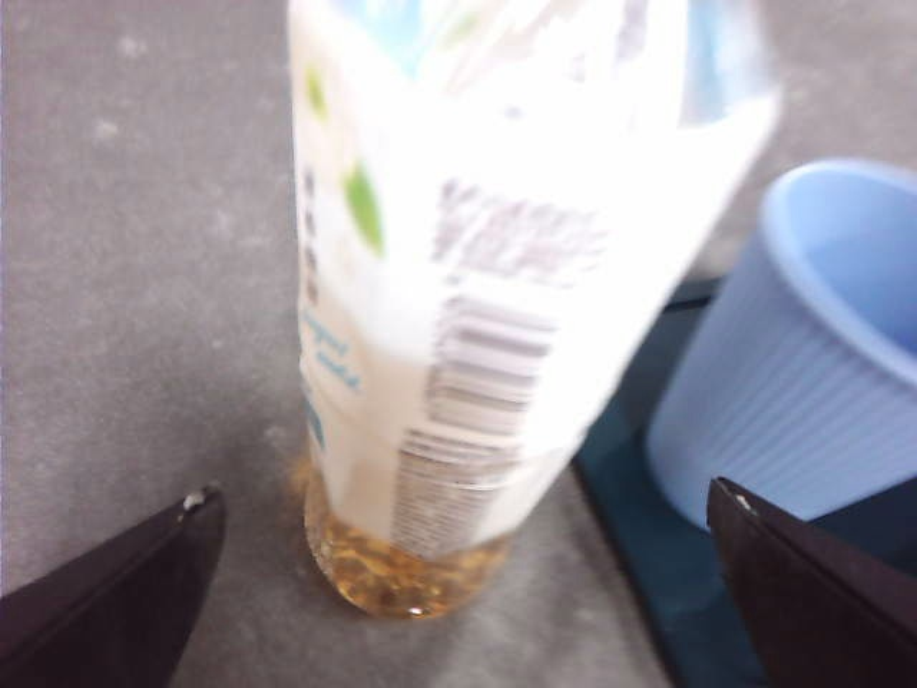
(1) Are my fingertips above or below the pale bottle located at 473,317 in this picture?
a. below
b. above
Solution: a. below
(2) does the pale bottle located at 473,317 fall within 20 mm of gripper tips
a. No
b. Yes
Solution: a. No
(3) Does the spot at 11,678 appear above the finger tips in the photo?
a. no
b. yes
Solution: a. no
